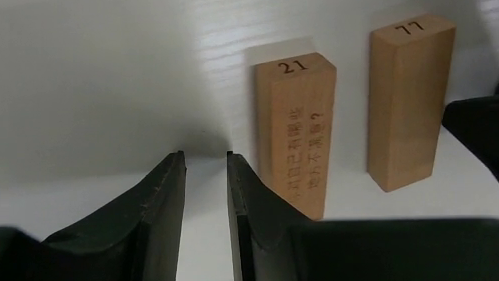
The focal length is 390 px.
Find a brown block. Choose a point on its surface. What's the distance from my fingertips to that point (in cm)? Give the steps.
Where the fingertips would meet: pixel (202, 160), depth ≈ 14.9 cm
Brown block: pixel (411, 51), depth ≈ 13.6 cm
Ahead = object depth - fingertip depth = 13.6 - 14.9 = -1.3 cm
Right of the fingertips ≈ 7.3 cm
Down from the fingertips ≈ -3.9 cm
Total distance = sqrt(ahead^2 + right^2 + down^2) = sqrt((-1.3)^2 + 7.3^2 + (-3.9)^2) = 8.4 cm
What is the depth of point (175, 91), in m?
0.134
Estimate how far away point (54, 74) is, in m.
0.120
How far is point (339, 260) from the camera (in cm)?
3.2
